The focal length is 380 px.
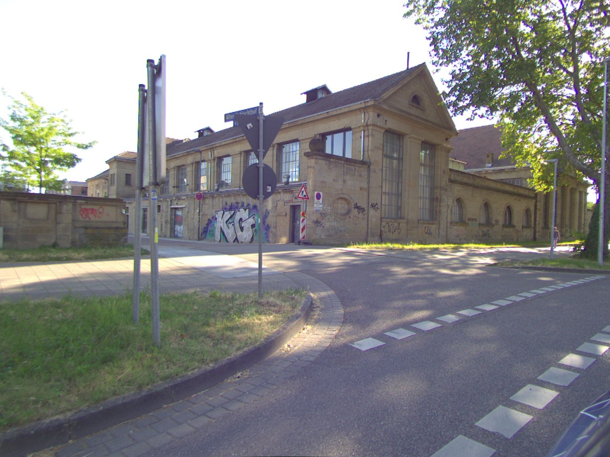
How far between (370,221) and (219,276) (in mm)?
14590

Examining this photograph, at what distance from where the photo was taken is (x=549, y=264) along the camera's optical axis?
13.9 meters

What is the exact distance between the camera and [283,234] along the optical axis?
21001 millimetres

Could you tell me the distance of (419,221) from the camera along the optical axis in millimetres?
25335

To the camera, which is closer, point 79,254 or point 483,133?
point 79,254

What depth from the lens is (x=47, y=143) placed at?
17.8 meters

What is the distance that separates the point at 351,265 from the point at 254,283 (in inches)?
169

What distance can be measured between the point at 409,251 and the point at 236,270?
9.62m

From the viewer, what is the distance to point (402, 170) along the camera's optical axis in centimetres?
2470

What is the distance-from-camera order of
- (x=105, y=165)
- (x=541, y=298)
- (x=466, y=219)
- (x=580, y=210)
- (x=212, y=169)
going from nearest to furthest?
(x=541, y=298), (x=466, y=219), (x=212, y=169), (x=105, y=165), (x=580, y=210)

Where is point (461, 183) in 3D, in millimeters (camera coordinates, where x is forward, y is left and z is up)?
(29418, -11928, 3297)

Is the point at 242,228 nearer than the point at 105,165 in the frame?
Yes

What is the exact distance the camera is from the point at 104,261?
8.97m

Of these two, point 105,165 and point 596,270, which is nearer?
point 596,270

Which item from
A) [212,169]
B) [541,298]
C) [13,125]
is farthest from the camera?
[212,169]

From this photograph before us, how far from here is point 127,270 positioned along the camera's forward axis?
8080 millimetres

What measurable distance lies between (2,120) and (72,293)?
1589cm

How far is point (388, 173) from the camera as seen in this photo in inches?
933

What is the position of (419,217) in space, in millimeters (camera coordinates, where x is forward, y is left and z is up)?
(25309, -7518, 682)

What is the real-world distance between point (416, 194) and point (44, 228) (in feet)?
67.8

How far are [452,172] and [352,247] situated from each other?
51.2 feet

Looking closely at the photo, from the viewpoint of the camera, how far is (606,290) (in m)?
9.28

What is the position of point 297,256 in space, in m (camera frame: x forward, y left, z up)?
(12.50, 0.25, -0.88)
